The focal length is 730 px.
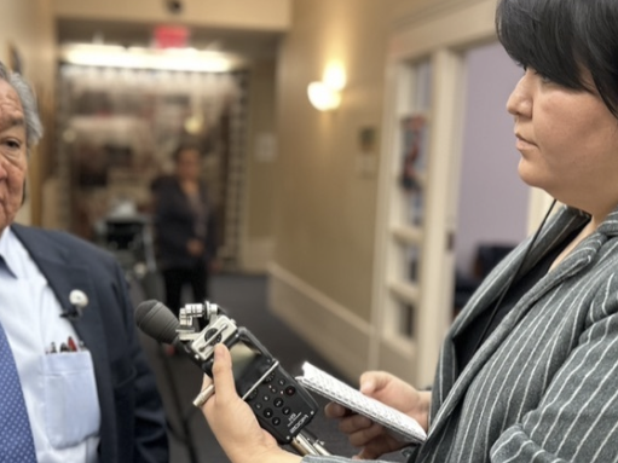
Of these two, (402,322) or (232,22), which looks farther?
(232,22)

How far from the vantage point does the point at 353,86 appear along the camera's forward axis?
17.9ft

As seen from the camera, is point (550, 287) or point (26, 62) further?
point (26, 62)

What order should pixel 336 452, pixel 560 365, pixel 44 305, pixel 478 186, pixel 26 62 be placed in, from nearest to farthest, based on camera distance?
pixel 560 365 → pixel 336 452 → pixel 44 305 → pixel 26 62 → pixel 478 186

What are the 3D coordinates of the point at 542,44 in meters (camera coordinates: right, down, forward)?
(0.23, -0.19, 0.77)

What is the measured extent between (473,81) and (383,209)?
1621 mm

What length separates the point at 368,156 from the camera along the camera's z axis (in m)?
5.13

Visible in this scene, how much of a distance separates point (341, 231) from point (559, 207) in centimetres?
459

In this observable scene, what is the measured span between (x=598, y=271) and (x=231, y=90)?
9073 millimetres

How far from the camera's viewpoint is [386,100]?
479 cm

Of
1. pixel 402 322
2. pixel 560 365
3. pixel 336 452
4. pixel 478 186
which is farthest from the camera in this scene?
pixel 478 186

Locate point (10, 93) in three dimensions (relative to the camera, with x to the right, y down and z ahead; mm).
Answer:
(-482, -223, 1153)

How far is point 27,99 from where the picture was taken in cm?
125

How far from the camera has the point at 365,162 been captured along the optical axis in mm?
5162

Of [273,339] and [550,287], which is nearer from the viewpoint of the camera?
[550,287]

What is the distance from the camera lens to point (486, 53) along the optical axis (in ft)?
19.4

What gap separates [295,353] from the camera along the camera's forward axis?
5.79 meters

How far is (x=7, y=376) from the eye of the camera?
1083 mm

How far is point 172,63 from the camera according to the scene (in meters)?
9.38

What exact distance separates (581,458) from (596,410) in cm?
5

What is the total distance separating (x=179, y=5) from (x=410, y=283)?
363 centimetres

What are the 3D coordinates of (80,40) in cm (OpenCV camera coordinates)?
(-265, -221, 836)

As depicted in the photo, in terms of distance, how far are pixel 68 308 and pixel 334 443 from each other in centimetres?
53
